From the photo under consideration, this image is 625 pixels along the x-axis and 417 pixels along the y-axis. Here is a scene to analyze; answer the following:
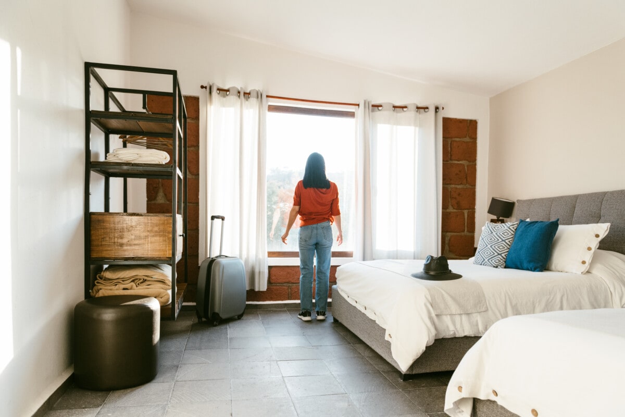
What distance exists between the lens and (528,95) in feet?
13.7

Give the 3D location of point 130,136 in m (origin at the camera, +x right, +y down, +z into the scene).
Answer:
(-1.47, -0.58, 3.30)

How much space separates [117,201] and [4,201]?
1968 mm

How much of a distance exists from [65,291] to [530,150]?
13.6 ft

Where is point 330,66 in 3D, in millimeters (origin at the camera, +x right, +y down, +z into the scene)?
(194, -1534, 4422)

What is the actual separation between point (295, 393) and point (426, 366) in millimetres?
776

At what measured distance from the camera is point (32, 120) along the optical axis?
1.84m

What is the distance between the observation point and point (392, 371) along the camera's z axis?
8.20 ft

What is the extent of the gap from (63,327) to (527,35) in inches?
151

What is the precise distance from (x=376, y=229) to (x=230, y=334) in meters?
1.93

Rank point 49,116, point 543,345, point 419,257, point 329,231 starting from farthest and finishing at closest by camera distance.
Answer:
point 419,257
point 329,231
point 49,116
point 543,345

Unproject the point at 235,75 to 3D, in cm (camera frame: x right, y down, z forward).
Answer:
(-79, -135, 417)

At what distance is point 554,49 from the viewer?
3469mm

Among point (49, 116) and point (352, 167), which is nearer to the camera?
point (49, 116)

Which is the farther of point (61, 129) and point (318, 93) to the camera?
point (318, 93)

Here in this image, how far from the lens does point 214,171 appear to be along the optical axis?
13.1 feet

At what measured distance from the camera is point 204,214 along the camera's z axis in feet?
13.3

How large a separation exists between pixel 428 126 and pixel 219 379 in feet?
11.3

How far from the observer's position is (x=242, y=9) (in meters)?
3.60

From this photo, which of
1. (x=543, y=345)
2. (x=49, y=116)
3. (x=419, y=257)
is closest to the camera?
(x=543, y=345)

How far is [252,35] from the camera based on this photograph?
4109mm

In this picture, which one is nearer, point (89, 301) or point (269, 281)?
point (89, 301)

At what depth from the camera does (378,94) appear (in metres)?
4.53
